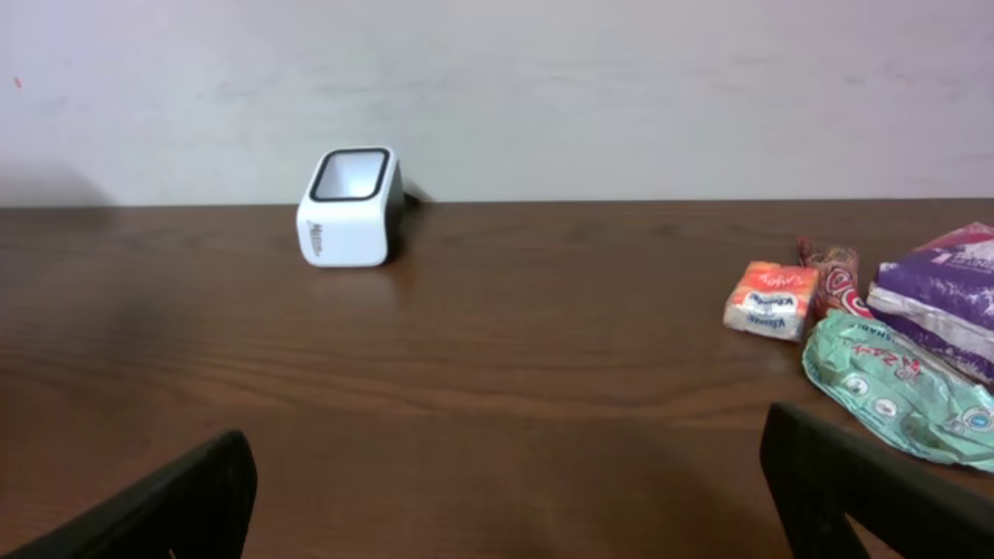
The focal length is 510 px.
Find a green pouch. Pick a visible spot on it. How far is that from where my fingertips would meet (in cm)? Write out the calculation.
Where the fingertips would meet: pixel (491, 462), depth ≈ 9.5 cm
Green pouch: pixel (926, 410), depth ≈ 27.3 cm
Ahead = object depth - fingertip depth = 27.3 - 9.5 = 17.8 cm
Right of the fingertips ≈ 23.8 cm
Down from the fingertips ≈ 3.8 cm
Distance = √(ahead² + right² + down²) = √(17.8² + 23.8² + 3.8²) = 30.0 cm
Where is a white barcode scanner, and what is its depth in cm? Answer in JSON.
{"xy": [350, 211], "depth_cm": 47.7}
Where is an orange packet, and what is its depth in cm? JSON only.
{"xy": [768, 305], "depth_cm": 36.3}
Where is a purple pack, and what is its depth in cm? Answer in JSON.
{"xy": [929, 297], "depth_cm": 33.3}
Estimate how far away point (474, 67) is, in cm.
54.7
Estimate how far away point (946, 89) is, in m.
0.500
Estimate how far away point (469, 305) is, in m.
0.437
